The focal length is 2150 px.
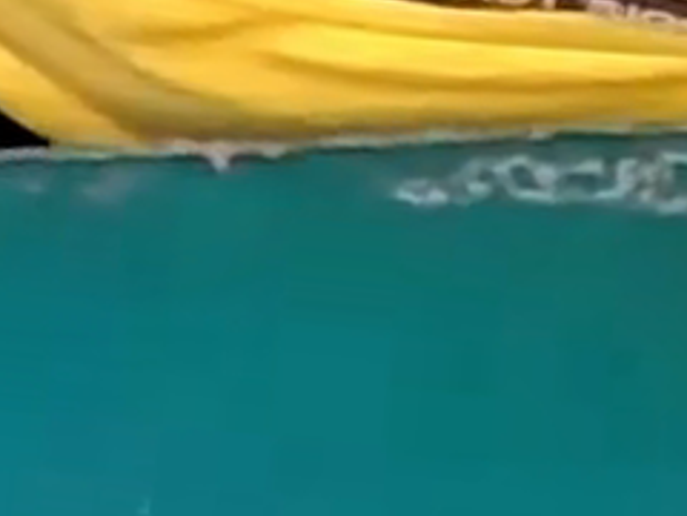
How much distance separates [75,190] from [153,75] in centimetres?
3.8

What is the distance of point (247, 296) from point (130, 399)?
0.068ft

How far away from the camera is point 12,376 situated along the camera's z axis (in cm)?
28.4

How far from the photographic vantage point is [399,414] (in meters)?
0.281

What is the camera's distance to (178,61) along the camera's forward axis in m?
0.317

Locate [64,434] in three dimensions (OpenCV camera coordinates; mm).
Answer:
(-36, 23, 281)

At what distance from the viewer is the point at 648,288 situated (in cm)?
28.5

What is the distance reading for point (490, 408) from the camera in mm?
280

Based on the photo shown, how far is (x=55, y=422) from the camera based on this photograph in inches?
11.08

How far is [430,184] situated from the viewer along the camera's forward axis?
29.0 cm

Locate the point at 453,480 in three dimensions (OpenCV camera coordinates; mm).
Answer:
(14, 29, 277)

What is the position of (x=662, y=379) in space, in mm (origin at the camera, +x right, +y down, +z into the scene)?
(42, 16, 280)

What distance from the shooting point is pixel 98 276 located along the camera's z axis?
11.36 inches

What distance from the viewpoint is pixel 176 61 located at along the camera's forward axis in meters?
0.317
